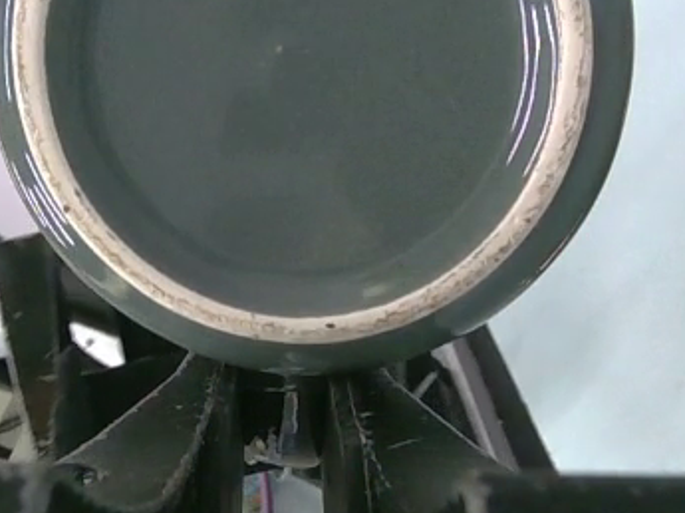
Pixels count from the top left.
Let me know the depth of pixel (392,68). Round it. 0.10 meters
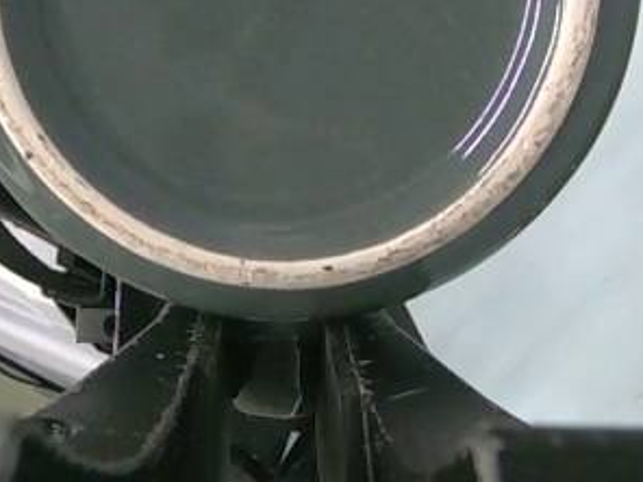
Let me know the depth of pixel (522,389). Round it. 0.52 meters
